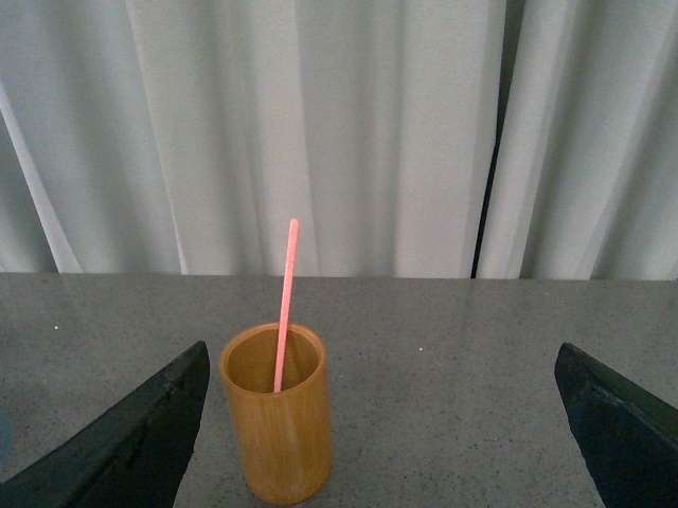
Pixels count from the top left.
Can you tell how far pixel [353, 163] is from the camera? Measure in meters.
0.580 m
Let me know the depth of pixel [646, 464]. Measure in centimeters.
7.3 cm
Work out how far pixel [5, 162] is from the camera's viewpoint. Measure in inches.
23.3 in
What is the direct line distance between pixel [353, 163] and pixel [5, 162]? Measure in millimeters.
492 mm
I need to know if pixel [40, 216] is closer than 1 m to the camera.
Yes
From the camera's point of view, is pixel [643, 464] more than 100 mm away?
No
